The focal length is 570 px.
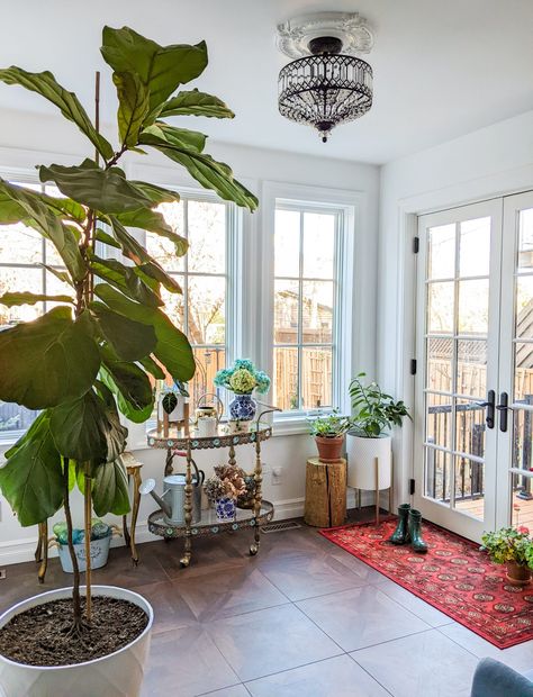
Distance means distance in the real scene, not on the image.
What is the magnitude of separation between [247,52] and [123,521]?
109 inches

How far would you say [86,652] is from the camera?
1.29 m

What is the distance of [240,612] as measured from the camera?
2803 mm

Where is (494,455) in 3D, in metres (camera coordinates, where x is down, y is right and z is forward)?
(0.67, 1.42, 3.55)

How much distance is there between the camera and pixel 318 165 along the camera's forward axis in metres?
4.19

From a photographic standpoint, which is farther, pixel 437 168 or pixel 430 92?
pixel 437 168

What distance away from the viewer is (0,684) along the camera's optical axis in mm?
1282

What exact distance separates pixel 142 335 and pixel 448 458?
3.32 m

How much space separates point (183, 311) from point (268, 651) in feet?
7.31

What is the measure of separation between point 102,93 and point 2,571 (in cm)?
270

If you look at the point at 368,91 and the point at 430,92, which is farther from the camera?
the point at 430,92

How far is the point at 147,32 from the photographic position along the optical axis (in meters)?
2.37

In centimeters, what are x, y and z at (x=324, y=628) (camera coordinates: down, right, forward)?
(131, 27, 265)

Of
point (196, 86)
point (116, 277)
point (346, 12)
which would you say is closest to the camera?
point (116, 277)

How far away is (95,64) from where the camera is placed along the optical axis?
2674mm

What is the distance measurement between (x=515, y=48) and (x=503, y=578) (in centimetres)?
269

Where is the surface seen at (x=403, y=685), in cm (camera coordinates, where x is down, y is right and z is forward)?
(132, 54, 223)

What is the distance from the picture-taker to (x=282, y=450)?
419 centimetres

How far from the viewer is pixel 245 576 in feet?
10.5

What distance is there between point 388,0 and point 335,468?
2849mm

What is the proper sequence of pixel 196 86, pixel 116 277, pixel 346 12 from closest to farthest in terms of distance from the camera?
pixel 116 277 → pixel 346 12 → pixel 196 86

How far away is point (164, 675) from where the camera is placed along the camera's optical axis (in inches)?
89.9

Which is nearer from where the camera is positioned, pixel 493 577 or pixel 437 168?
pixel 493 577
